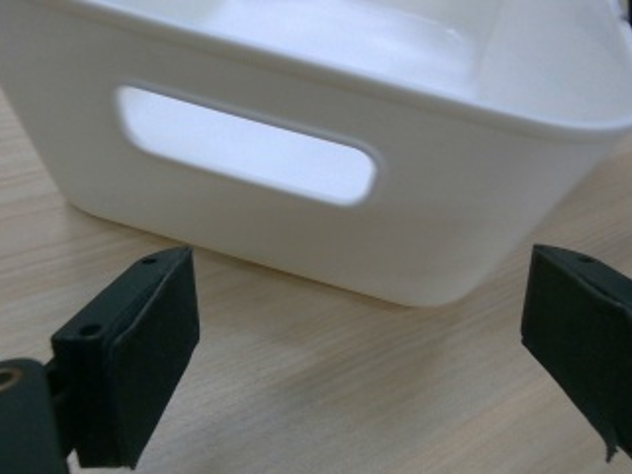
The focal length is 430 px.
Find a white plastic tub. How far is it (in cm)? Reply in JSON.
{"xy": [350, 141], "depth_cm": 10.8}
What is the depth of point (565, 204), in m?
0.230
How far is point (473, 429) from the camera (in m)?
0.146
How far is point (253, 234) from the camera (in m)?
0.153
